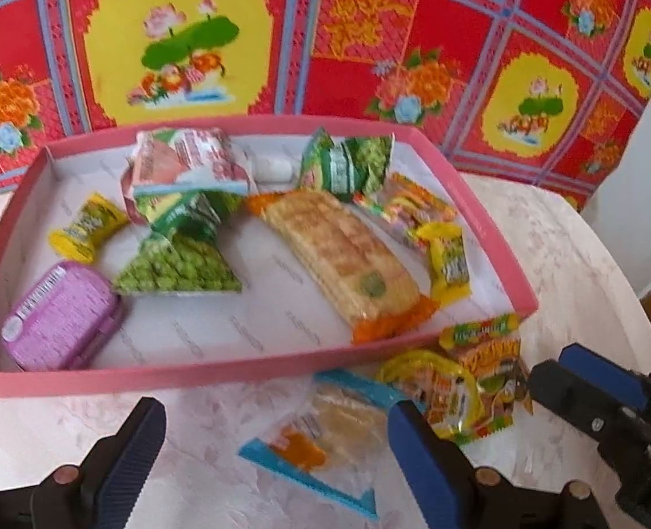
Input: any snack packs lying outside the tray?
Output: yes, a few
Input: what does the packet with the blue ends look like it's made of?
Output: It looks like thin, partly clear plastic.
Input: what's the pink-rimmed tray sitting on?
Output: a pale marble-patterned tabletop
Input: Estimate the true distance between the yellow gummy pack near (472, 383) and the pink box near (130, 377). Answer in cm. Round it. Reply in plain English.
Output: Just about 14 cm.
